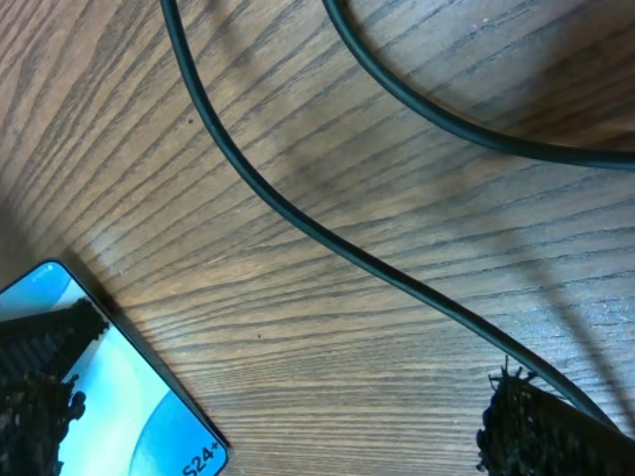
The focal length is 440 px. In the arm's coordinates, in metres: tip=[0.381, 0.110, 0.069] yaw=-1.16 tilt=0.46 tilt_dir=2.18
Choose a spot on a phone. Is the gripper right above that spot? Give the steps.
Phone: at (142, 437)
Spot straight below the gripper: (380, 234)
Error right in the image ≈ -0.109 m
Error up in the image ≈ -0.141 m
Image right, in the arm's axes = (cos(yaw), sin(yaw)) = (cos(-1.16), sin(-1.16)) = (0.399, -0.917)
Image up, in the arm's axes = (-sin(yaw), cos(yaw)) = (0.917, 0.399)
Move = error right × image right + error up × image up = -0.109 × (0.399, -0.917) + (-0.141) × (0.917, 0.399) = (-0.173, 0.044) m
Goal = tip + move = (0.381, 0.110) + (-0.173, 0.044) = (0.208, 0.154) m
Distance to move = √((-0.173)² + 0.044²) = 0.179 m
Lined up (within 0.02 m)? 0.179 ≥ 0.02, so no
